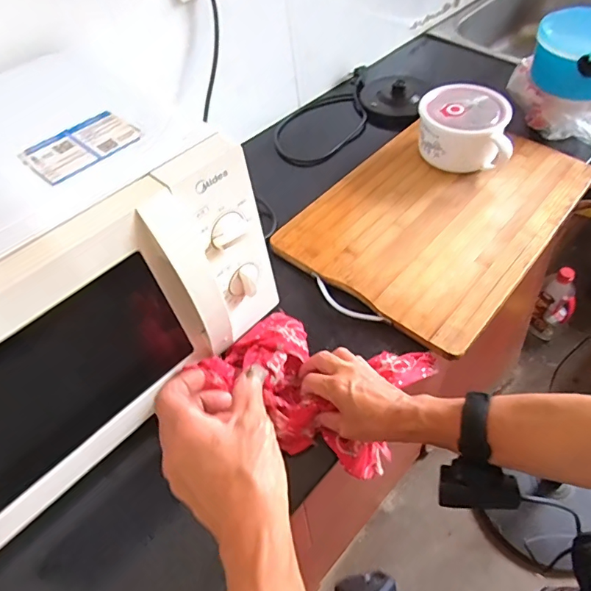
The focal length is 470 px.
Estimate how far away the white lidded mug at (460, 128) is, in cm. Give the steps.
Opposite edges: (418, 111), (513, 111)
Actual span ≈ 15.3 cm
Span in the image = 513 - 418 = 95 px
Depth = focal length × actual span / span in the image = 470 × 15.3 / 95 = 75.7 cm
